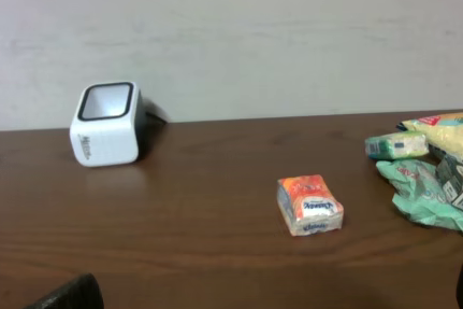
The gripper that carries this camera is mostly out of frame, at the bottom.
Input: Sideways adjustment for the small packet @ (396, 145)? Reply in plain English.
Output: Taken left-right from the claw, the small packet @ (396, 145) is located 15.5 cm to the right.
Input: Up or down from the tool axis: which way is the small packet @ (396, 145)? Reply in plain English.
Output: For pointing at the small packet @ (396, 145), the required vertical shift in gripper coordinates is down.
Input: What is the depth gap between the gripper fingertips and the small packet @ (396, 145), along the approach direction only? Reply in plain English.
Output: The forward distance from the fingertips along the approach axis to the small packet @ (396, 145) is 33.9 cm.
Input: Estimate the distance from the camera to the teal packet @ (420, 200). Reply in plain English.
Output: Along the camera's viewing axis, the teal packet @ (420, 200) is 36.1 cm out.
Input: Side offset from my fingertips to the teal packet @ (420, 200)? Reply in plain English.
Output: Measured sideways from the fingers, the position of the teal packet @ (420, 200) is 15.4 cm to the right.
